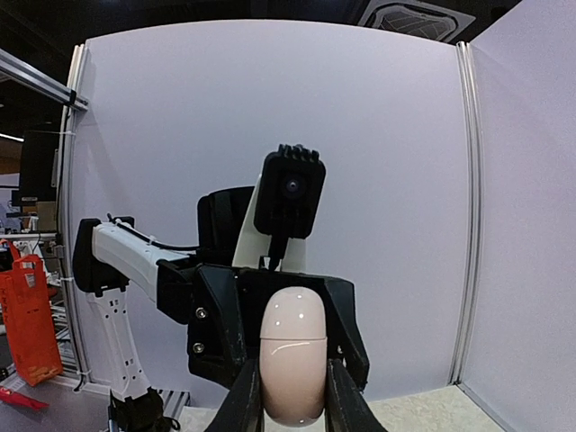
Could you work out the distance between the spot at pixel (x=298, y=402) and the case at pixel (x=293, y=356)? Report lengths in cm.
=> 1.4
Give the depth of the spot at pixel (x=427, y=384) relative to the camera. Report lengths in cm.
=> 70.6
From this vantage point, how far off is the case at pixel (x=293, y=356)? Report lengths in cm.
=> 8.0
Q: distance between the spot at pixel (x=427, y=384) and the spot at pixel (x=467, y=77)? Report lengths in cm.
=> 84.4
hey which is further back, the spot at pixel (x=125, y=25) or the spot at pixel (x=497, y=24)
=> spot at pixel (x=125, y=25)
